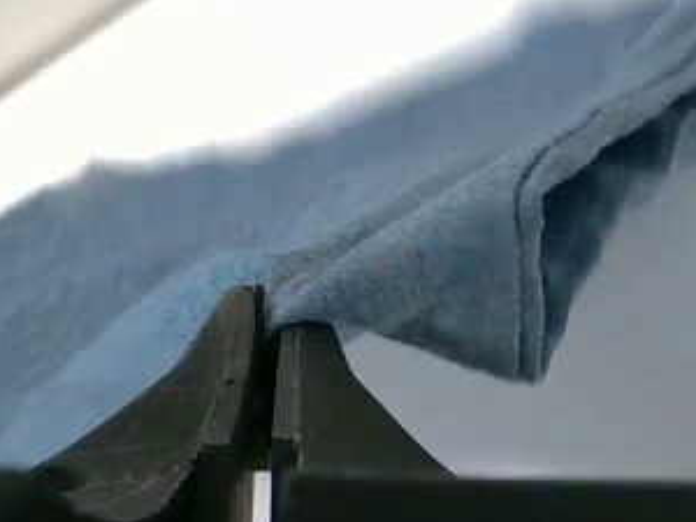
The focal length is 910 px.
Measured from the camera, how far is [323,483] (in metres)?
0.04

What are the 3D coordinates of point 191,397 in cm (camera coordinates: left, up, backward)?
(1.7, -1.4, -9.8)

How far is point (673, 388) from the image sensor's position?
390mm

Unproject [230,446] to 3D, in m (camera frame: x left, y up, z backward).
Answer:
(0.011, -0.018, -0.088)

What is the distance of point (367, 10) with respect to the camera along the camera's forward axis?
1.796ft

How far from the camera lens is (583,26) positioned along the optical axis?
42.5cm

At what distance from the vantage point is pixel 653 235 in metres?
0.40

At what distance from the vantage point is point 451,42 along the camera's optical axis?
0.50 metres

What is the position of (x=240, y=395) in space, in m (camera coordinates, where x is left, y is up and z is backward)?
(0.012, -0.014, -0.100)

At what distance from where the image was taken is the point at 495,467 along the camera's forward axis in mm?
439

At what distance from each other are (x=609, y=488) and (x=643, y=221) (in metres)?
0.39

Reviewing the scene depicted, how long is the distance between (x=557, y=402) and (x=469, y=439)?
51 mm

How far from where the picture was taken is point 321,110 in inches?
22.05

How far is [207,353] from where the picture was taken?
0.369ft
